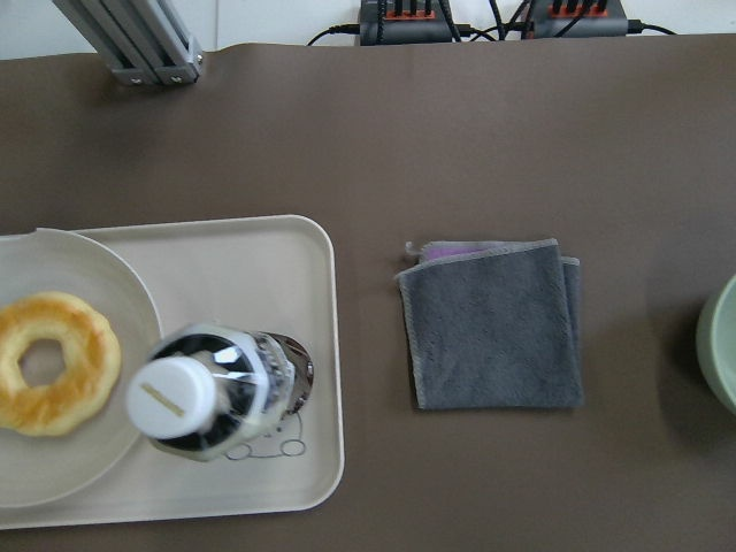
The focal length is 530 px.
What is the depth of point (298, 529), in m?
0.390
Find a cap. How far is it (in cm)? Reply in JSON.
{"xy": [173, 391], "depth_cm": 22.5}
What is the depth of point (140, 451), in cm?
39.9
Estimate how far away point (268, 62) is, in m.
0.448
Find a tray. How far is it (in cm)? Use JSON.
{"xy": [259, 273], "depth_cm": 41.9}
